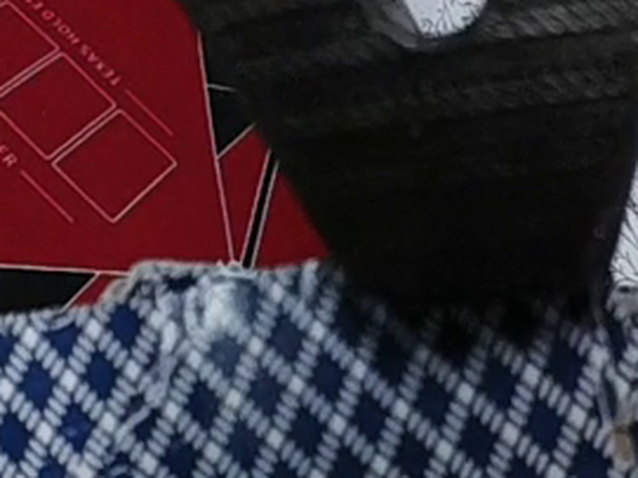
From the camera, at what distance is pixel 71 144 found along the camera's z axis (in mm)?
318

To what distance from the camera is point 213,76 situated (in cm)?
37.9

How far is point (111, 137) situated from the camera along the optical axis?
33.1 cm

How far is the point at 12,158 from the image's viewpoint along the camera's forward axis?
0.301 m

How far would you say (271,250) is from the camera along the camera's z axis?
13.77 inches

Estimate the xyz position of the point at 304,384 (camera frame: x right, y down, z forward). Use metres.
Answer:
(-0.001, 0.008, 0.041)

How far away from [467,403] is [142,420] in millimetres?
17

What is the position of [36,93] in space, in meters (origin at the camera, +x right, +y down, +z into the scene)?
(-0.118, -0.063, 0.319)

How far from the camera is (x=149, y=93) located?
35.3 centimetres

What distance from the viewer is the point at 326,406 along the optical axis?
41 mm

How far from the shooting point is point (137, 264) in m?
0.309

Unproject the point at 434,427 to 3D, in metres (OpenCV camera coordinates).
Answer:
(0.006, 0.010, 0.041)

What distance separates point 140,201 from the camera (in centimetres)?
32.4
